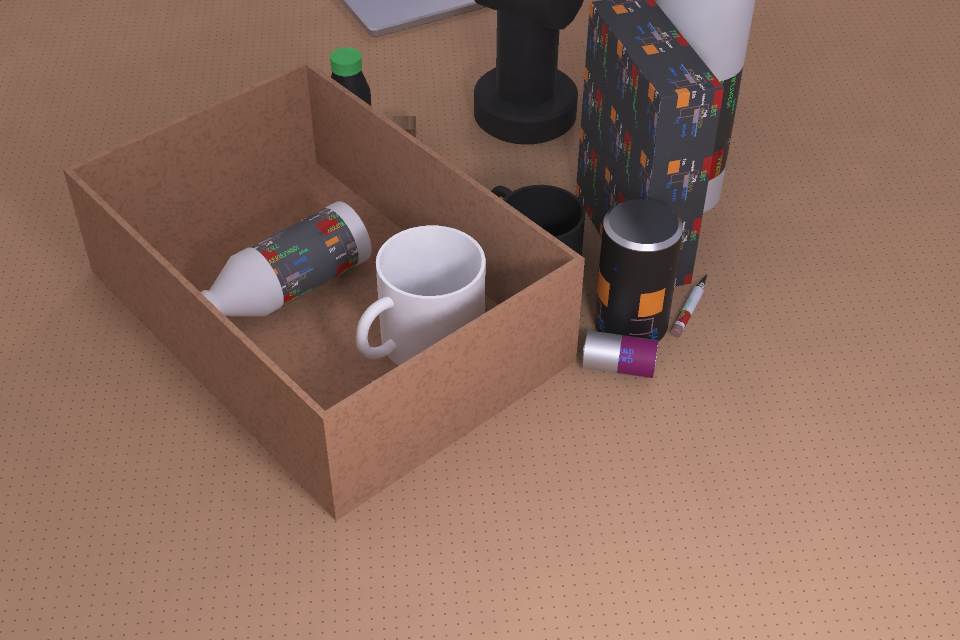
**Question:** Could you estimate how far pixel (754, 453) is from the camera (inches)?
**Answer:** 40.2

**Question:** Say the depth of pixel (349, 133). [inches]
**Answer:** 47.4

**Question:** How much distance separates the camera from the can located at (637, 269) (inches)?
**Answer:** 40.7

**Question:** I want to know how far the box located at (646, 119) is from the camera. [inches]
**Answer:** 40.9

**Question:** What's the depth of the mug located at (423, 274) in this frame (inches)?
**Answer:** 43.9

